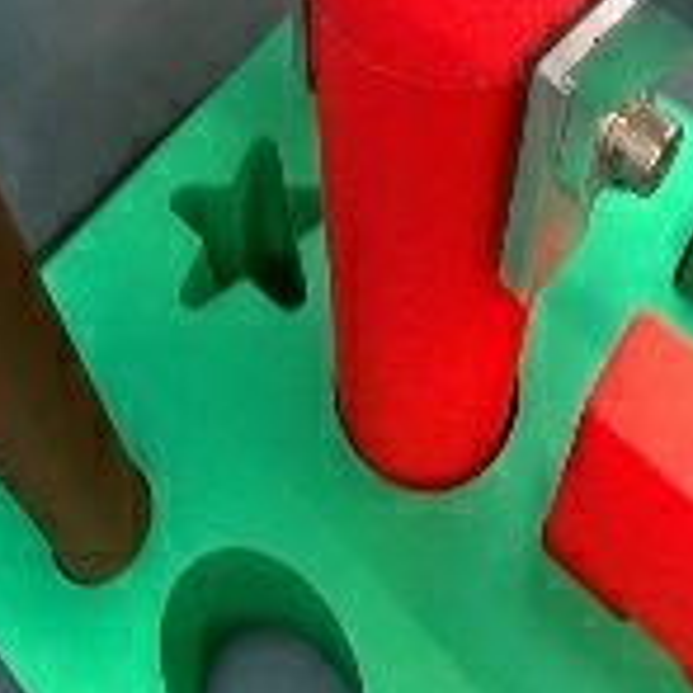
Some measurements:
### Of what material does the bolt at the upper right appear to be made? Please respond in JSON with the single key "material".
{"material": "metal"}

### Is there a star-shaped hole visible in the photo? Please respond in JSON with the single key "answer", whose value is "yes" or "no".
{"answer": "yes"}

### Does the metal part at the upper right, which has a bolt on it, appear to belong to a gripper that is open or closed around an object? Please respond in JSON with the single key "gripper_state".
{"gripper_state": "closed"}

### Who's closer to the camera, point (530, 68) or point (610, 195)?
point (530, 68)

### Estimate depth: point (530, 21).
4.7 in

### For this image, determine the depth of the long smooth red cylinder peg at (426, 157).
4.9 in

